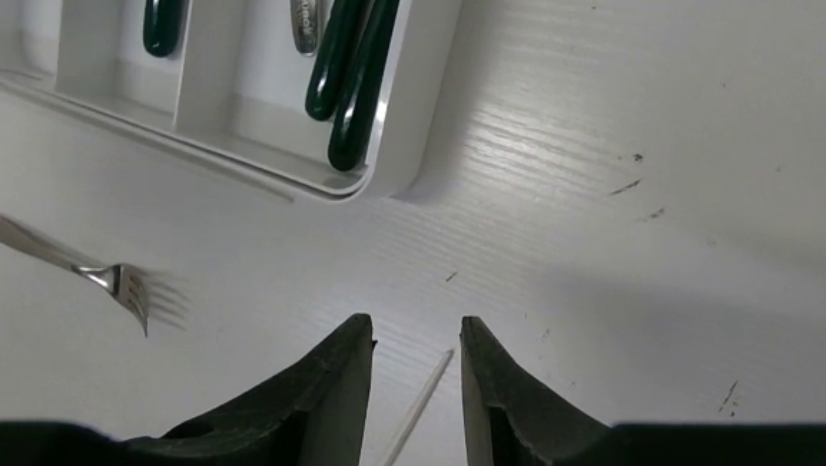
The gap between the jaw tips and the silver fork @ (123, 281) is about 9.8 inches.
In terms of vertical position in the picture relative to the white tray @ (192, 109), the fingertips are further down.
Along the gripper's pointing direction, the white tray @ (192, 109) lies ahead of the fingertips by 4.9 inches.
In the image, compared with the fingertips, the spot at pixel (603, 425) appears lower.
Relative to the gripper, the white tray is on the left.
